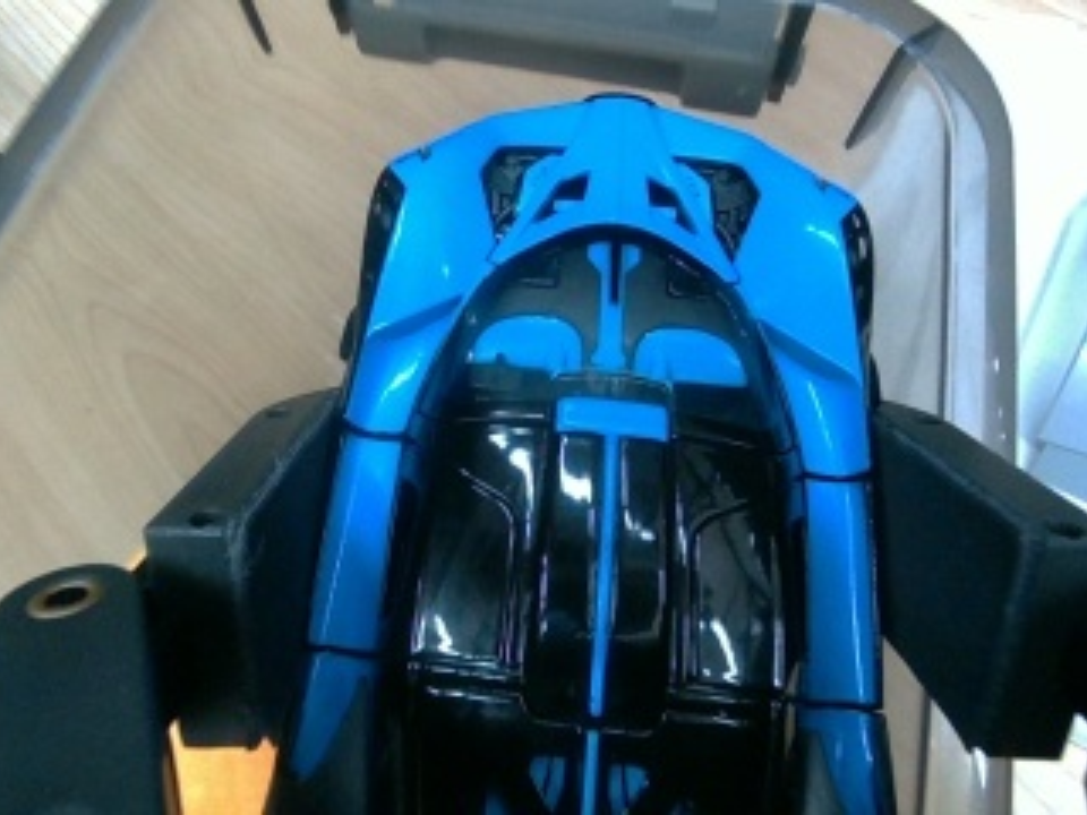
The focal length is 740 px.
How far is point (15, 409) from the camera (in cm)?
25.7
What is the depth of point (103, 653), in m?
0.056
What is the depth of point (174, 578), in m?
0.065
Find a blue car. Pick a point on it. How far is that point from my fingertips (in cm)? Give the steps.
Where the fingertips would meet: at (573, 449), depth ≈ 11.2 cm
Blue car: at (592, 636), depth ≈ 7.7 cm
Forward = object depth − fingertip depth = 7.7 − 11.2 = -3.5 cm
Right of the fingertips ≈ -0.1 cm
Down from the fingertips ≈ 1.8 cm
Distance = √(forward² + right² + down²) = √((-3.5)² + (-0.1)² + 1.8²) = 3.9 cm
